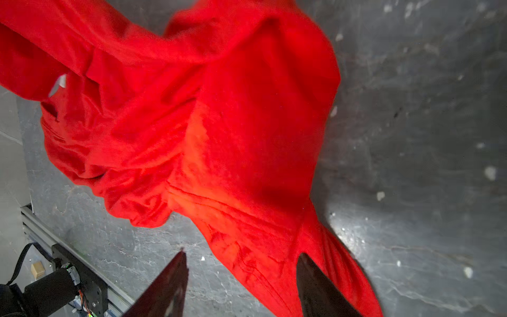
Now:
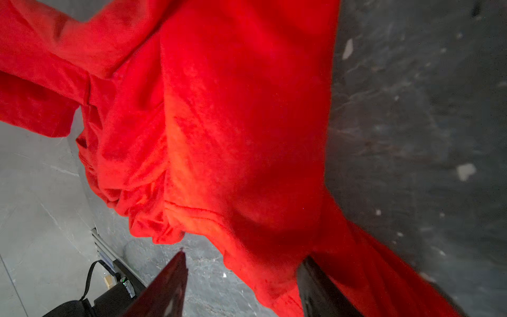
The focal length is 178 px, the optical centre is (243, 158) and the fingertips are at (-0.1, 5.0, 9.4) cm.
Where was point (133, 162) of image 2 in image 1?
[140, 146]
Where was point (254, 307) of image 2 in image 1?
[226, 285]
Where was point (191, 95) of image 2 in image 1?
[224, 109]
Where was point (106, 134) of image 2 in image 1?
[121, 116]
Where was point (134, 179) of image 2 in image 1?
[134, 161]
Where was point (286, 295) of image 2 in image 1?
[258, 273]
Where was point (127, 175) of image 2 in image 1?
[128, 156]
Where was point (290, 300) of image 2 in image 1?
[261, 277]
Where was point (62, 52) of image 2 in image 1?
[116, 45]
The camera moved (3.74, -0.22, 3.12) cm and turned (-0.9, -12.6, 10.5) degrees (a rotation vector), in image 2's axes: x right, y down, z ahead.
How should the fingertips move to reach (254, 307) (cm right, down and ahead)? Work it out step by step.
Match in image 1: (226, 285)
Lens distortion: small
Corrected for the turn = (226, 285) rotated by (0.9, 12.6, -10.5) degrees = (289, 280)
Disparity in x = 289 - 254 = 35 px
Pixels from centre = 289 - 243 = 46 px
Depth = (focal length * move right - pixels from centre * move ahead) / disparity = (178 * 3.74 - 46 * 3.12) / 35 = (665.72 - 143.52) / 35 = 522.2 / 35 = 14.9 cm
Right of the camera ≈ 0.9 cm
Down from the camera ≈ 11.7 cm
From the fingertips = (right, down, depth) - fingertips = (0.9, 11.7, 14.9) - (-0.1, 5.0, 9.4) = (1.0, 6.7, 5.5) cm
Between the fingers? no
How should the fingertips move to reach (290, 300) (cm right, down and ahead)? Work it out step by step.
Match in image 1: (261, 277)
Lens distortion: small
Corrected for the turn = (261, 277) rotated by (0.9, 12.6, -10.5) degrees = (324, 271)
Disparity in x = 324 - 290 = 34 px
Pixels from centre = 324 - 243 = 81 px
Depth = (focal length * move right - pixels from centre * move ahead) / disparity = (178 * 3.74 - 81 * 3.12) / 34 = (665.72 - 252.72) / 34 = 413 / 34 = 12.1 cm
Right of the camera ≈ 3.3 cm
Down from the camera ≈ 9.1 cm
From the fingertips = (right, down, depth) - fingertips = (3.3, 9.1, 12.1) - (-0.1, 5.0, 9.4) = (3.4, 4.1, 2.7) cm
Between the fingers? no
